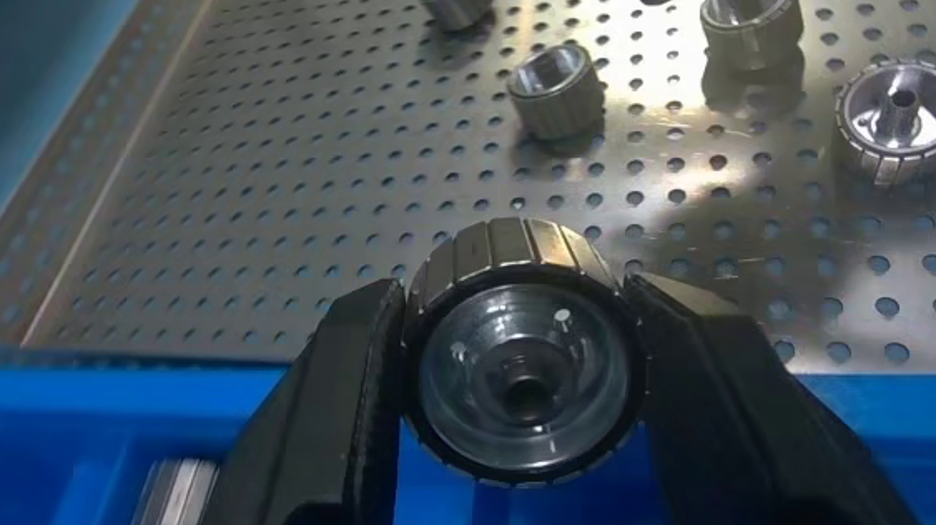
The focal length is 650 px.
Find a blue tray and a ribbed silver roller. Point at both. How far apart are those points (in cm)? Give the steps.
Blue tray: at (34, 461), depth ≈ 21.0 cm
Ribbed silver roller: at (901, 108), depth ≈ 20.6 cm
Difference in the image plane ≈ 30.4 cm
Depth difference = 21.0 - 20.6 = 0.4 cm
Straight-line distance = √(difference in the image plane² + depth difference²) = √(30.4² + 0.4²) = 30.4 cm
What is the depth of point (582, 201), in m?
0.245
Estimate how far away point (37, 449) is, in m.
0.209
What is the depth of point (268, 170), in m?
0.311
